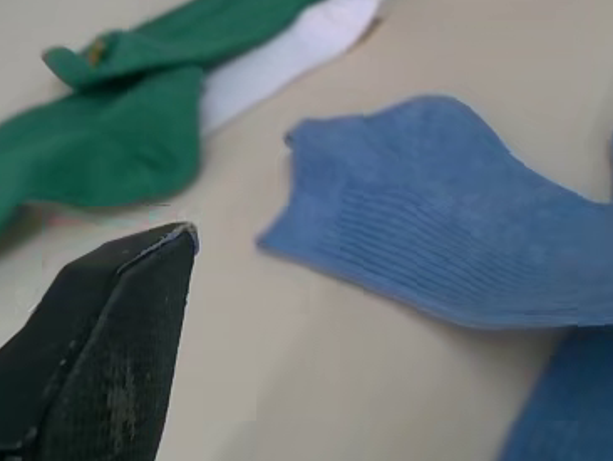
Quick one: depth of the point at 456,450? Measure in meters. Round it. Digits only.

0.18

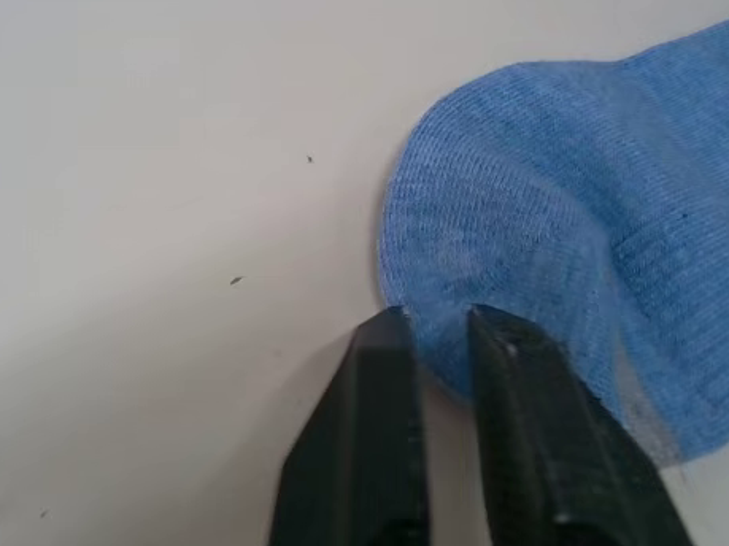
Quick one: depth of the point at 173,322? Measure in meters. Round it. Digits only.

0.11

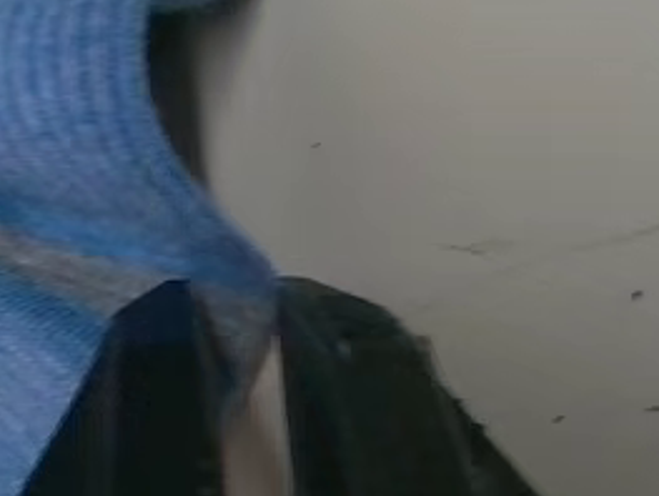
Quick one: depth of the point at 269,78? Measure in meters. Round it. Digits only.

0.12

